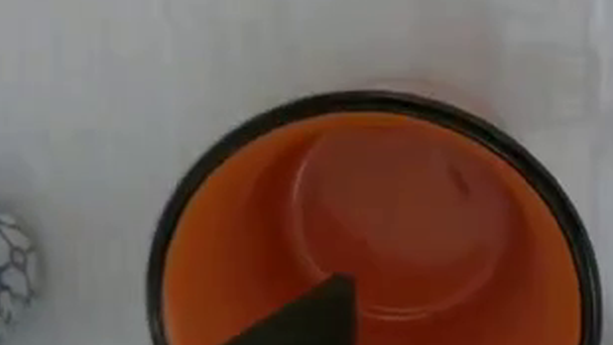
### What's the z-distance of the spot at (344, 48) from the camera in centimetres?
23.9

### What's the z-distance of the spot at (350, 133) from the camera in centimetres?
24.3

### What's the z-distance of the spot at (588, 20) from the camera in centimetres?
21.7

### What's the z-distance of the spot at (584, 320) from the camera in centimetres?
15.4

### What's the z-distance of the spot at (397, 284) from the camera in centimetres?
25.5

